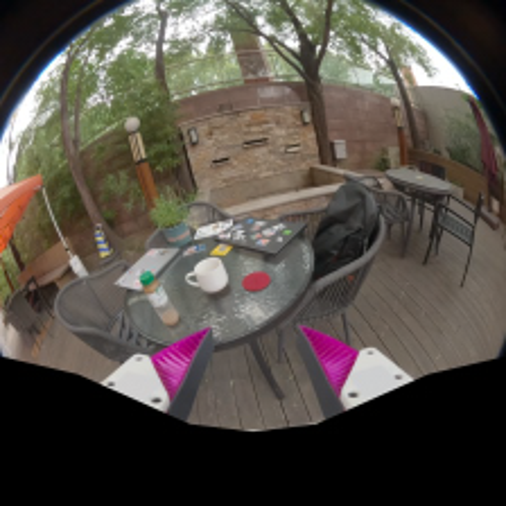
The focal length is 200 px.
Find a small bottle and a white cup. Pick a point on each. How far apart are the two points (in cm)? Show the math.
Small bottle: pixel (154, 292), depth ≈ 46.2 cm
White cup: pixel (211, 276), depth ≈ 57.9 cm
Difference in the image plane ≈ 13.4 cm
Depth difference = 57.9 - 46.2 = 11.7 cm
Straight-line distance = √(difference in the image plane² + depth difference²) = √(13.4² + 11.7²) = 17.8 cm
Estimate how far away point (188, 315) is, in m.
0.55
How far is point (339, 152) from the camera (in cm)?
383.6
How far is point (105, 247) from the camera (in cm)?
248.5
